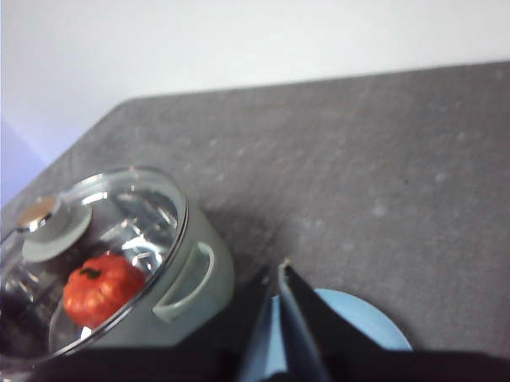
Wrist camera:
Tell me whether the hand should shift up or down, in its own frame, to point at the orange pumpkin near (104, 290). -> down
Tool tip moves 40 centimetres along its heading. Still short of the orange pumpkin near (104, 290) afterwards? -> No
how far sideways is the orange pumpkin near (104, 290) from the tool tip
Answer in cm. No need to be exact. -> 16 to the left
